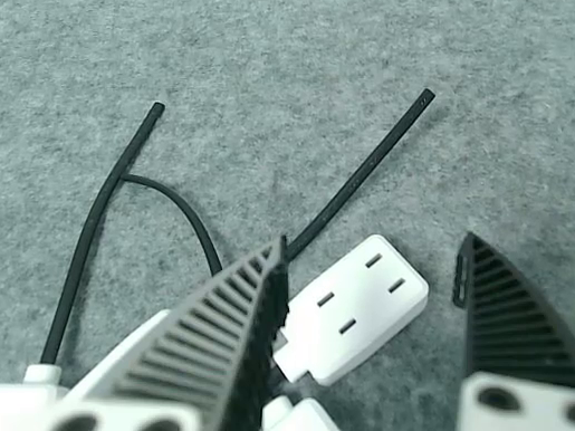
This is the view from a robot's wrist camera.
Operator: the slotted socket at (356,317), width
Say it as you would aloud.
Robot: three centimetres
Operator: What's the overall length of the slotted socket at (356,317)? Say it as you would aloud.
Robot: six centimetres
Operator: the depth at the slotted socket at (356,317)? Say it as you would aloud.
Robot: seventeen centimetres
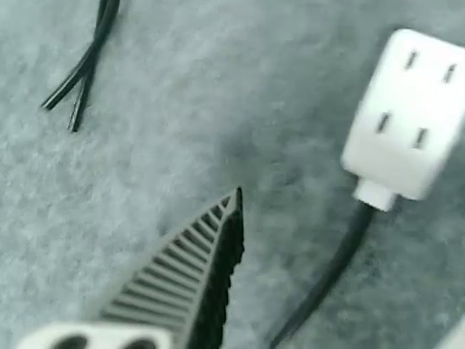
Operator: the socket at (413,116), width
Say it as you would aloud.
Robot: three centimetres
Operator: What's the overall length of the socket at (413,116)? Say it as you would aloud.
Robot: six centimetres
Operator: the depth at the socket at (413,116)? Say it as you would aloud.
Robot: thirteen centimetres
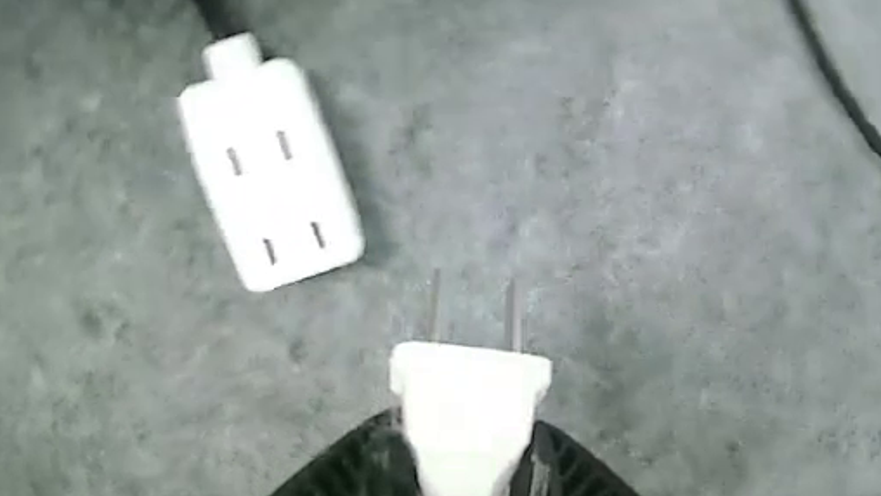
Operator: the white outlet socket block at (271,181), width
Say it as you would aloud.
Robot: three centimetres
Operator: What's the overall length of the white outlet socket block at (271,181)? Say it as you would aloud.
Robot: six centimetres
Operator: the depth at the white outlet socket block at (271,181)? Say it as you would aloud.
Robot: eighteen centimetres
